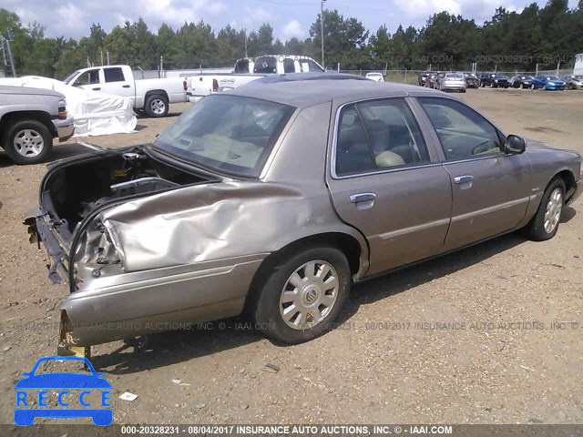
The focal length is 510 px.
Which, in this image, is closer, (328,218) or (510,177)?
(328,218)

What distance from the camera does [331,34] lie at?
75.6m

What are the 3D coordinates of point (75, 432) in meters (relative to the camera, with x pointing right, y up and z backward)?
(-1.12, -1.11, -2.64)

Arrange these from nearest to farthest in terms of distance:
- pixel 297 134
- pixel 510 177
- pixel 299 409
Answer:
pixel 299 409, pixel 297 134, pixel 510 177

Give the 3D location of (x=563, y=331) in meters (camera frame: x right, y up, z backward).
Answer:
(1.92, -0.80, -3.62)

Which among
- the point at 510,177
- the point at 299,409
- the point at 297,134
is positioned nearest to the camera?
the point at 299,409

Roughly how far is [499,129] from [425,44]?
8037 cm

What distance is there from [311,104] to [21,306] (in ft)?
8.70

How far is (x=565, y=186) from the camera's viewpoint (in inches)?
210

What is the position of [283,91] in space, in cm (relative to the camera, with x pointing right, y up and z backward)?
(-6, 94, -379)

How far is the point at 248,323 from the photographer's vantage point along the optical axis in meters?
3.56

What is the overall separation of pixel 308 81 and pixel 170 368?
95.6 inches

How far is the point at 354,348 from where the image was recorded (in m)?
3.39

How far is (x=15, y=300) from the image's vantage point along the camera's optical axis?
3977mm

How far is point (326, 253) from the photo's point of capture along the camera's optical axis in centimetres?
335

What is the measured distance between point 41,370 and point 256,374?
4.27 ft

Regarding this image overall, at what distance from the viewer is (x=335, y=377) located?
3.08 metres

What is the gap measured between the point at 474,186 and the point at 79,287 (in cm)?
301

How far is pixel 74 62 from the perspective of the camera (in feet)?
145

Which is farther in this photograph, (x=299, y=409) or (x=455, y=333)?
(x=455, y=333)

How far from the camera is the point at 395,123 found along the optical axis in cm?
386

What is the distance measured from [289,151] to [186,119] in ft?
4.14
